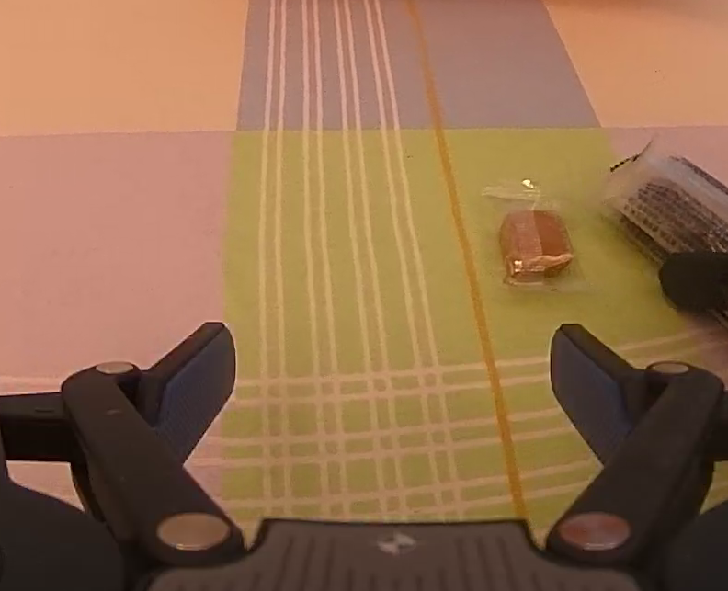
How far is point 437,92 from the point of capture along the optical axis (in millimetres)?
265

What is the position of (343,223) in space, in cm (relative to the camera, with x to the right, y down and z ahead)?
(-0.7, -2.3, 22.4)

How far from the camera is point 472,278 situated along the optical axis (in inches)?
8.56

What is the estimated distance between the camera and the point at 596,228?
234mm

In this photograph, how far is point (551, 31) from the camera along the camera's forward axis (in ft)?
0.984

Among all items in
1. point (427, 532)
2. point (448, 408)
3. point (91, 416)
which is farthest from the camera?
point (448, 408)

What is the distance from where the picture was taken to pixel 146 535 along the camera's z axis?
6.4cm

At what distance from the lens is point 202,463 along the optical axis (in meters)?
0.174

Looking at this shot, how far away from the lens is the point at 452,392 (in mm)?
195

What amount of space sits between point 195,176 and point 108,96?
0.183ft

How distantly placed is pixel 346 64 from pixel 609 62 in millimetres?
125

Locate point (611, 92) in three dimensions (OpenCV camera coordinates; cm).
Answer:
(10.9, -8.7, 27.8)

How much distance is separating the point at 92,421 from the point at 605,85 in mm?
266

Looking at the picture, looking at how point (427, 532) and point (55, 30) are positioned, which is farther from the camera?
point (55, 30)

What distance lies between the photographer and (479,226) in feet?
0.753

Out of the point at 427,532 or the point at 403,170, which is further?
the point at 403,170

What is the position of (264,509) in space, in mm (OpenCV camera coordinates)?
(-26, 56, 170)

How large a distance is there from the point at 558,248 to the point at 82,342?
0.148 metres

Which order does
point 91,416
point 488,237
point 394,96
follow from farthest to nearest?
1. point 394,96
2. point 488,237
3. point 91,416

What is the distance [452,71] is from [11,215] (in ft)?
0.598

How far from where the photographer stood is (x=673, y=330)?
8.37 inches

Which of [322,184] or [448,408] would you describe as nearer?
[448,408]

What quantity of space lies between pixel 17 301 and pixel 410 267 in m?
0.124
